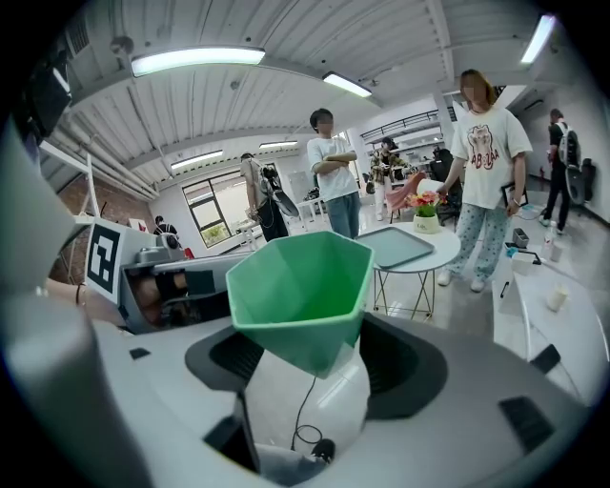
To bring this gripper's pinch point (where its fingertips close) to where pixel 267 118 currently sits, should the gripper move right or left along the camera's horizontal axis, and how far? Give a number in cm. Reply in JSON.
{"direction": "left", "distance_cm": 88.6}

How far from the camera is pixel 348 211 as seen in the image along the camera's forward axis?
120.2 centimetres

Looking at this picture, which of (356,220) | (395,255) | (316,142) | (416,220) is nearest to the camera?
(395,255)

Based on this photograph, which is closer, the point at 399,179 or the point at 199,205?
the point at 399,179

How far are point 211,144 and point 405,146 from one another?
175.62 inches

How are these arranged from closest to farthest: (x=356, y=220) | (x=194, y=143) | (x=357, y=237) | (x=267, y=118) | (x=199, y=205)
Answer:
(x=357, y=237), (x=356, y=220), (x=194, y=143), (x=267, y=118), (x=199, y=205)

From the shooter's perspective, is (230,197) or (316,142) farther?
(230,197)

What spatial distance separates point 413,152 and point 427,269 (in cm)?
357.3

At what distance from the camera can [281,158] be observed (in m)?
4.442

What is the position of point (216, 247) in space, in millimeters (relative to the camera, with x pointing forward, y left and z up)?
(4173, 2928, -149)

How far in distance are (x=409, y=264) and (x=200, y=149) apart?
4228 millimetres

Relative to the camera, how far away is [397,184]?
120.46 inches

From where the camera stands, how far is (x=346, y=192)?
1.092 metres

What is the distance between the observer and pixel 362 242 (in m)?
0.687

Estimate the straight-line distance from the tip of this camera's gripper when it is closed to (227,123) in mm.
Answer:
3554

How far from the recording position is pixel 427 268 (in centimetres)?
37.2

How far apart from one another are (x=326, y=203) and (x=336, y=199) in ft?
0.313

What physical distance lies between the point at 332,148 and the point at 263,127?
2974mm

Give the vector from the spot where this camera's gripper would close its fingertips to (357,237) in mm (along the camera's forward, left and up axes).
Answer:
(641, -274, 79)

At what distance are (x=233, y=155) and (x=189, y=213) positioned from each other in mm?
2266

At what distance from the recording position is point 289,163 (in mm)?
4546

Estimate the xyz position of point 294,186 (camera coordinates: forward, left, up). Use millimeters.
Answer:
(4354, 442, 1780)

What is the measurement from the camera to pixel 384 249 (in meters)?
0.561

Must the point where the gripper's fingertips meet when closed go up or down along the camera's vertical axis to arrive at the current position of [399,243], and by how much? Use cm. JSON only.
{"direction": "up", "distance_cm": 4.9}

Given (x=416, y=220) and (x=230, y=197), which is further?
(x=230, y=197)

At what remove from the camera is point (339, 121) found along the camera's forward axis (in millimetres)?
3352

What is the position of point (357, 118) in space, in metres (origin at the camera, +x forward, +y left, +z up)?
(3.270, -1.436, 3.582)
